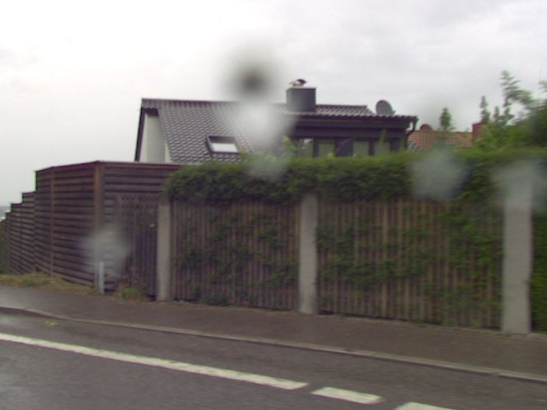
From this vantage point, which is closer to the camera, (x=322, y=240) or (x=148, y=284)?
(x=322, y=240)

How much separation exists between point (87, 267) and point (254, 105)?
18.4m

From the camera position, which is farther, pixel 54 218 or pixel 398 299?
pixel 54 218

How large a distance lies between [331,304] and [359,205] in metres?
1.32

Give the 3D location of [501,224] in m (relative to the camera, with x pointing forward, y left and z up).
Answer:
(7.85, -2.36, -0.20)

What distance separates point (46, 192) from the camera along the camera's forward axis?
529 inches

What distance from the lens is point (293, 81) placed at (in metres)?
26.8

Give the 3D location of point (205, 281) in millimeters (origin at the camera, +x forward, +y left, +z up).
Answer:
(10027, 987, -1056)

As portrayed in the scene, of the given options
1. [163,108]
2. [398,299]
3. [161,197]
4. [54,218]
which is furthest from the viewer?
[163,108]

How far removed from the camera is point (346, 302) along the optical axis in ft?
28.9

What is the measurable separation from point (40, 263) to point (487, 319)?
921 centimetres

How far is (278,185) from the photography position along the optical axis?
30.3 ft

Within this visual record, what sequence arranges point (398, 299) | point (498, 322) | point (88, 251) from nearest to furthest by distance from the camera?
1. point (498, 322)
2. point (398, 299)
3. point (88, 251)

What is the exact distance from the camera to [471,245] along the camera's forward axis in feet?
26.3

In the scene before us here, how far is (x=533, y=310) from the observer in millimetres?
7669

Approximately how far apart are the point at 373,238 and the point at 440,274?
2.94 feet

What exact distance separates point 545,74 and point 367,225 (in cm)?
246

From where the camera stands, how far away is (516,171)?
7734 millimetres

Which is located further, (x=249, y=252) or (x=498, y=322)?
(x=249, y=252)

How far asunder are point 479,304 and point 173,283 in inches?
171

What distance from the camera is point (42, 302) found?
10149 mm

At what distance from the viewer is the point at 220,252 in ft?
32.4

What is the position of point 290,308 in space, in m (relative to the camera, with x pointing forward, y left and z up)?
(9.19, -0.19, -1.29)
